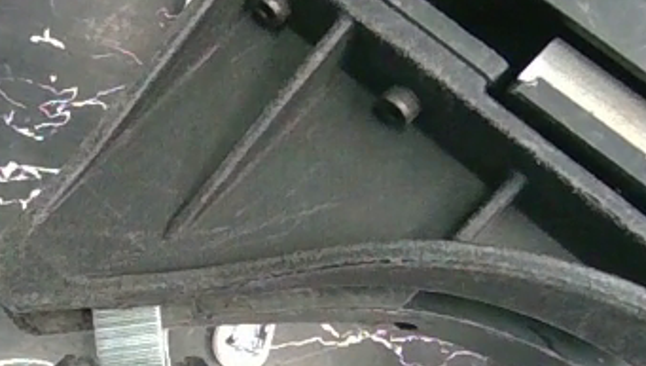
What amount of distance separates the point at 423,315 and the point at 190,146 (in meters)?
0.055

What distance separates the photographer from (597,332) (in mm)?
141

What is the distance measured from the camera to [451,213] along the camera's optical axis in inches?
5.79

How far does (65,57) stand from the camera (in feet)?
1.303

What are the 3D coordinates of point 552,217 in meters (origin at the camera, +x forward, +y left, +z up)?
(0.142, -0.036, -0.006)

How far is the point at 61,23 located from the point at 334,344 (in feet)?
0.698

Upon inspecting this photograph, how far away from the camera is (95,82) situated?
1.317ft

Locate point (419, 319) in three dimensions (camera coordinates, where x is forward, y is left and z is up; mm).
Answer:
(164, -18, -27)

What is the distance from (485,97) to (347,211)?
0.094 feet

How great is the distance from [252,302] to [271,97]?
0.124 feet

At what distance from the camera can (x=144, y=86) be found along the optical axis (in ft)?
0.482

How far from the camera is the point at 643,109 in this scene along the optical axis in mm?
138

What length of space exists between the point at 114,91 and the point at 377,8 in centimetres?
28.4

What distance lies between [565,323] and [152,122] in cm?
7.9

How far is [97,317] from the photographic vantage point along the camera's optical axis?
14.4 centimetres

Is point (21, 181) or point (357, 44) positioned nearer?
point (357, 44)

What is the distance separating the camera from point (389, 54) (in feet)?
0.471

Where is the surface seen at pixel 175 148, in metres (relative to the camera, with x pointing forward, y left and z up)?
(0.149, 0.027, 0.006)

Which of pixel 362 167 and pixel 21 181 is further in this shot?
pixel 21 181

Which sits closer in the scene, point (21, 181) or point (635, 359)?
point (635, 359)

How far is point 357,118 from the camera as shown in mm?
151
